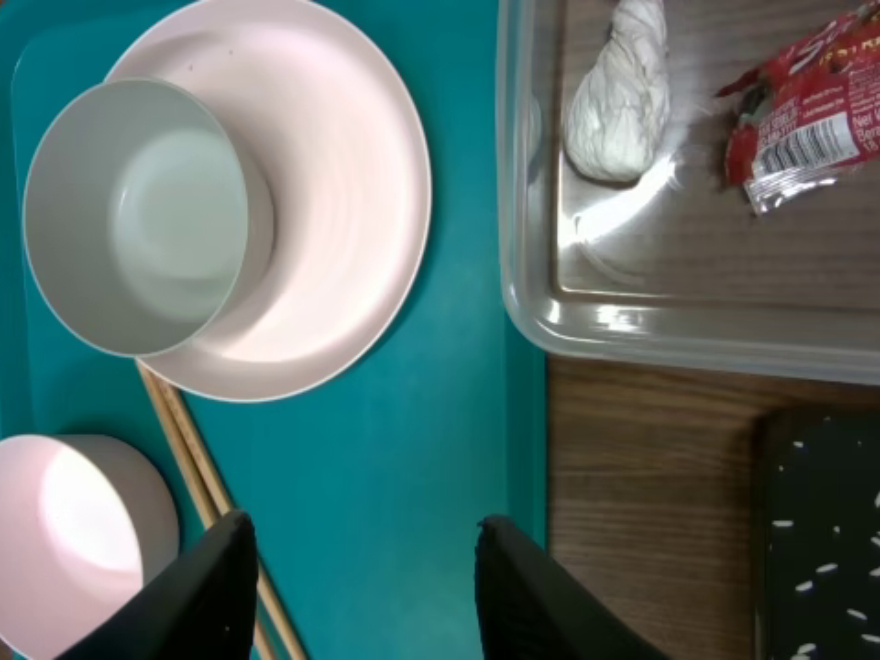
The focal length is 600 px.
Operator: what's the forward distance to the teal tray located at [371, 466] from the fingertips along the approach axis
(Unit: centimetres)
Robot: 16.2 cm
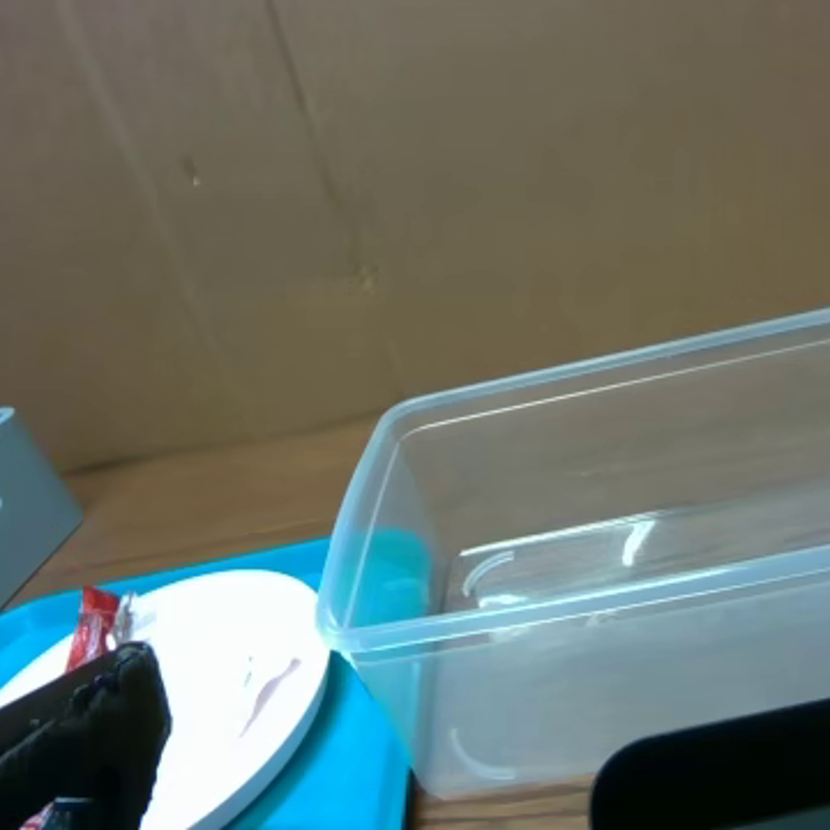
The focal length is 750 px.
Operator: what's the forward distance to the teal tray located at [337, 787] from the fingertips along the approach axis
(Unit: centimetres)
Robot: 14.4 cm
